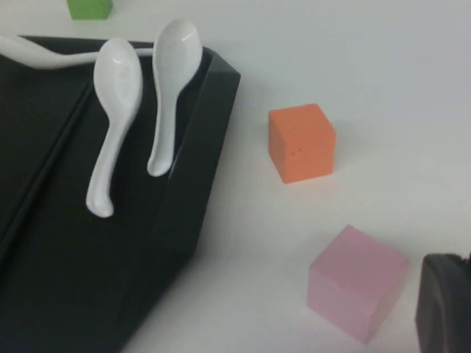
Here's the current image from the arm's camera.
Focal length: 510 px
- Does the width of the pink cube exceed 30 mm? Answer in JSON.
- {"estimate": true}
